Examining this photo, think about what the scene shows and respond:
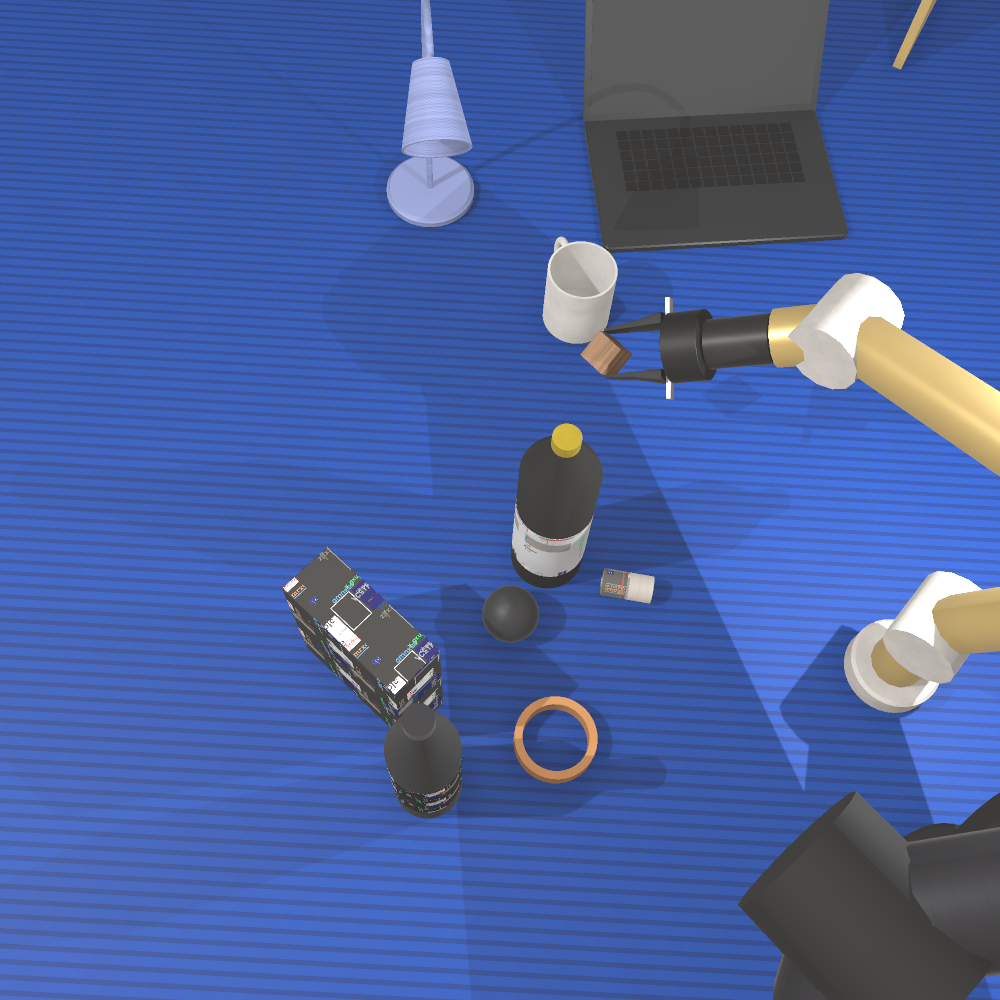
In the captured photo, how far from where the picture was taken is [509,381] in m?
1.496

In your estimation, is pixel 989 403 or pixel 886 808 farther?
pixel 886 808

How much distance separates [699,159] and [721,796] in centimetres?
91.4

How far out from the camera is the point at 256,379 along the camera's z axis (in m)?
1.486

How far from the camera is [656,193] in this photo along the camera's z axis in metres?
1.620

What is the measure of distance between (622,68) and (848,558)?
781 millimetres

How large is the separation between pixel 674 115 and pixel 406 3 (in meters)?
0.470

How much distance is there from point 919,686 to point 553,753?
43.0cm

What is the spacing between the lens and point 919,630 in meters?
1.157

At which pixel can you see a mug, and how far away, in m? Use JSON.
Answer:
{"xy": [579, 279], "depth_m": 1.537}

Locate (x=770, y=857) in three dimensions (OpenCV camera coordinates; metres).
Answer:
(0.300, 0.396, 1.249)

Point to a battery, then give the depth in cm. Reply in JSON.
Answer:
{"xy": [627, 585], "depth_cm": 134.5}

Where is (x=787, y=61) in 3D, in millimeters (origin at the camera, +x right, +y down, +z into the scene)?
(422, -644, 1653)

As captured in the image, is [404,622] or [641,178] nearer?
[404,622]

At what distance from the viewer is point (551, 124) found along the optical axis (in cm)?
168.4

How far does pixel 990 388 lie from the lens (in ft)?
3.344

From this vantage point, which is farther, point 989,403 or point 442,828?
point 442,828

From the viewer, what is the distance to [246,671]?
132.0 cm

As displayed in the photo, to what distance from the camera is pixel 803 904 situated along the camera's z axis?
0.662 m
